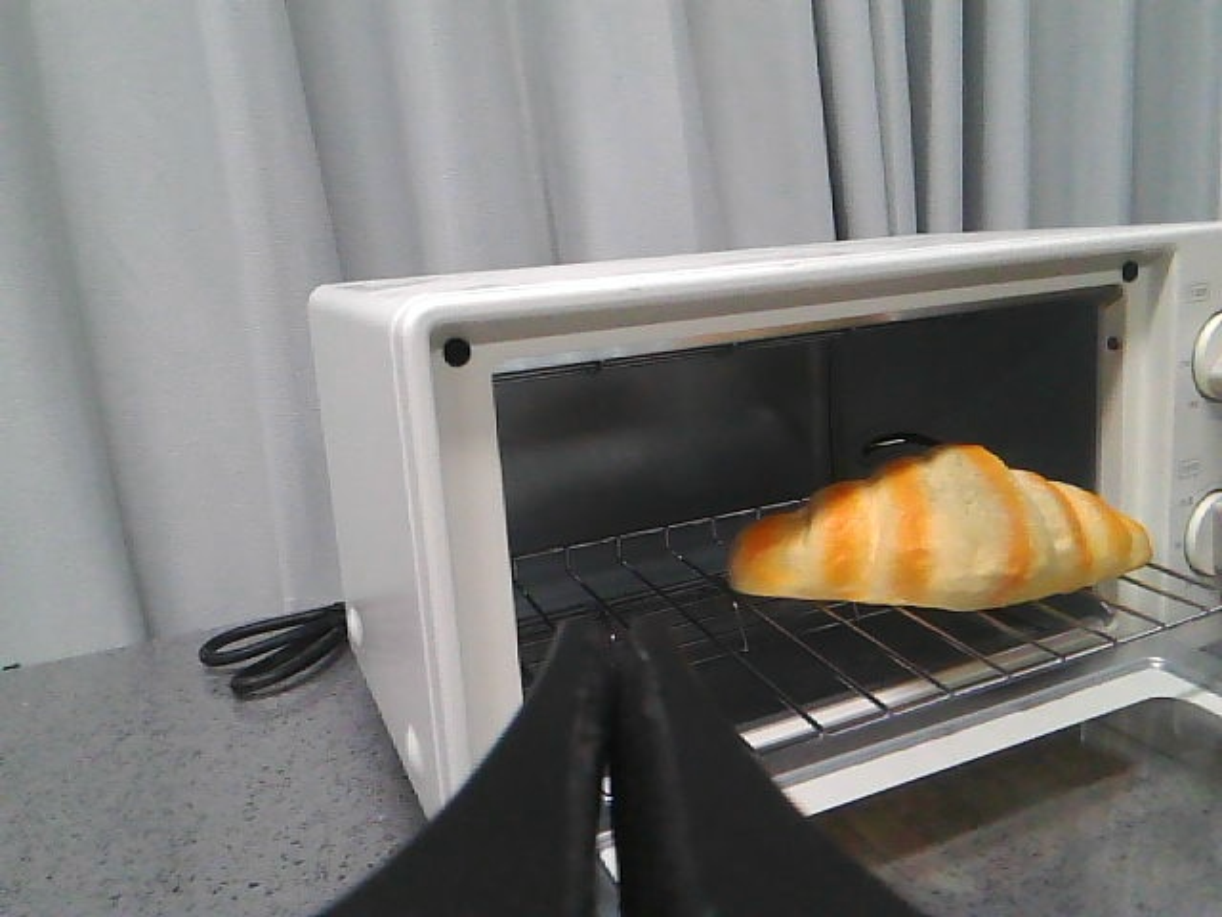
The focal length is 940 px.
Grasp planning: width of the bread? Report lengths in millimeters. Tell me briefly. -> Probably around 59 mm.
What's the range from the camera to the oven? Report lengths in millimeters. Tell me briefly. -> It's roughly 542 mm from the lens.
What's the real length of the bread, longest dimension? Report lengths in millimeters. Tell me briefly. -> Roughly 144 mm at its longest.
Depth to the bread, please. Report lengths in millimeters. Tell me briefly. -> Its depth is about 323 mm.
